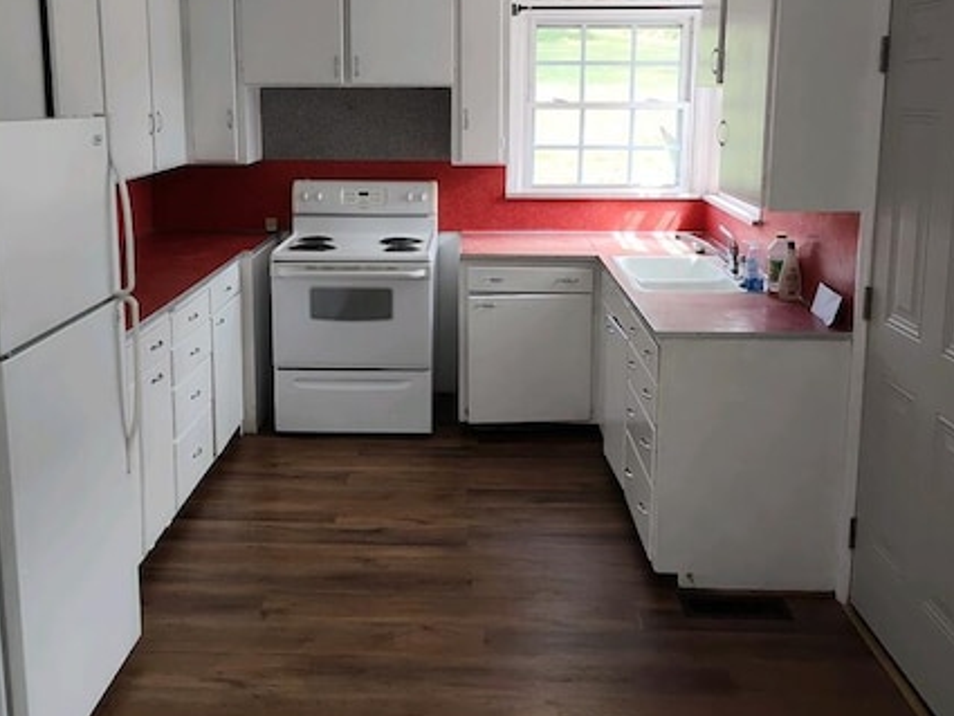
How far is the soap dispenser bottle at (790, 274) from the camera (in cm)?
340.4
